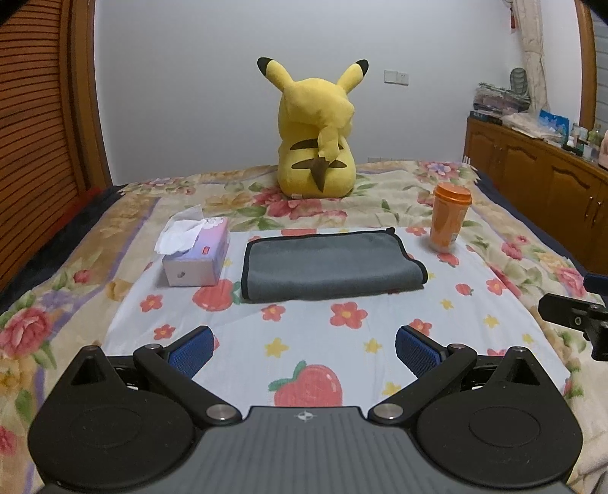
So how far away from us is the surface at (257, 94) in this picture (centimeters)? The surface at (257, 94) sits about 135.5 centimeters away.
Say which is nearer to the lens: the surface at (271, 297) or the surface at (350, 363). The nearer one is the surface at (350, 363).
How far away from the viewer does the surface at (129, 127) sit (centimeters)? Around 131.8 centimeters.
